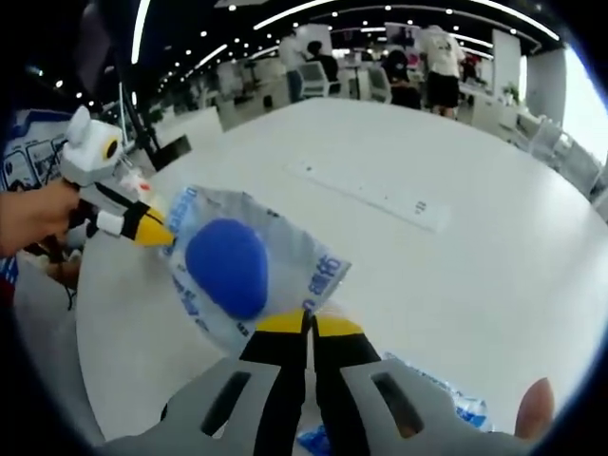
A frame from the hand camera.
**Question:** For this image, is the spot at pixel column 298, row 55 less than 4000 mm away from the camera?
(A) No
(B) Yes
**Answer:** B

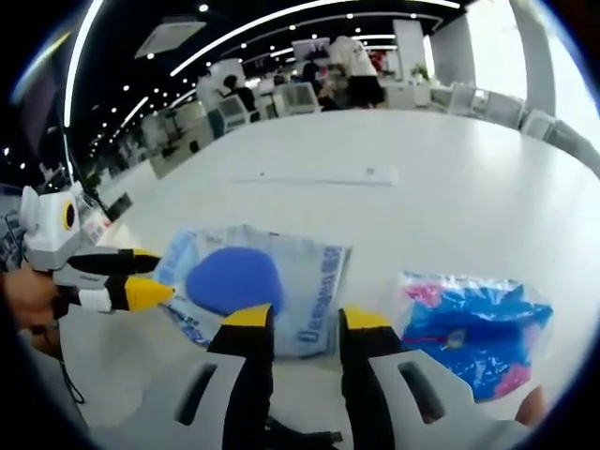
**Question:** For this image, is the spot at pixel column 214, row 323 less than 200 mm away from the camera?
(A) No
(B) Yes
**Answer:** B

